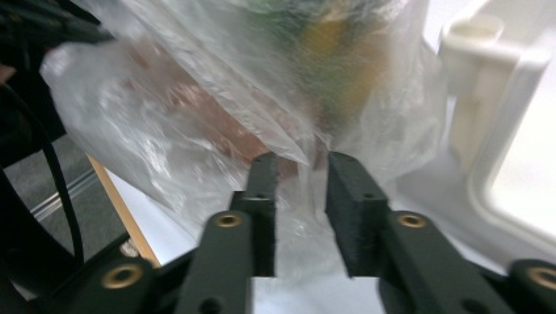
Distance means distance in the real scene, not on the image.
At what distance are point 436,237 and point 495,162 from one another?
0.069 meters

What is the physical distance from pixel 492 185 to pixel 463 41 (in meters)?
0.058

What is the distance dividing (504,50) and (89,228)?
1256 millimetres

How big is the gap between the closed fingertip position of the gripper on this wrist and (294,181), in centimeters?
0.9

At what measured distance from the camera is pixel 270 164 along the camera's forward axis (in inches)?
3.93

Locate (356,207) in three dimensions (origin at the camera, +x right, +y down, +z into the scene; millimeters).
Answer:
(20, 13, 74)

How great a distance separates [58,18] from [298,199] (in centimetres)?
24.1

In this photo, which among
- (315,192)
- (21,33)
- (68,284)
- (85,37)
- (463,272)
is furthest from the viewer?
(68,284)

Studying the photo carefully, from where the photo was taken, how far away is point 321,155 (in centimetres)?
11.7

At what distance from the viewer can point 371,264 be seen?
0.077 meters

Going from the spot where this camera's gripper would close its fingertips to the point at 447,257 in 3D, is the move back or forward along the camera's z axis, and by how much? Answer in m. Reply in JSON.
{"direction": "back", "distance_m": 0.056}

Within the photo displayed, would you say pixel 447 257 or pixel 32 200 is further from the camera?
pixel 32 200

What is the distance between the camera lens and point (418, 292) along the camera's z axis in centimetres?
5.2

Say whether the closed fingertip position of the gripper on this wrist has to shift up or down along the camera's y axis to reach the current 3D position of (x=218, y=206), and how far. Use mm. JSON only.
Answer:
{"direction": "down", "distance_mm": 21}

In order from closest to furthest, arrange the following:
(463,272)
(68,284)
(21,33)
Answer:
(463,272)
(21,33)
(68,284)

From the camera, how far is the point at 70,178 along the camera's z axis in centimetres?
122.2

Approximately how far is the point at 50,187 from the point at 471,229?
1532mm

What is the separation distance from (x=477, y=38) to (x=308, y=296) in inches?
4.84

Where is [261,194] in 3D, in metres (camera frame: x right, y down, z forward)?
(-0.004, 0.011, 0.080)

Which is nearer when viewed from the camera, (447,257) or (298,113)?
(447,257)

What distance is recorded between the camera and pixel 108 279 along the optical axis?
0.054 meters

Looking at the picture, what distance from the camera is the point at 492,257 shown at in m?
0.125

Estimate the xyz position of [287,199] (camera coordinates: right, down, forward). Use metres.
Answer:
(0.004, 0.018, 0.123)

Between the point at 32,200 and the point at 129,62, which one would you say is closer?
the point at 129,62

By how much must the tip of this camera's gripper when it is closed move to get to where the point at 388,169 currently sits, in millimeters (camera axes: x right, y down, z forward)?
(39, -1, 10)

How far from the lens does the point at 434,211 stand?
14.2 centimetres

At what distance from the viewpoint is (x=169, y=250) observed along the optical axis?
6.92 inches
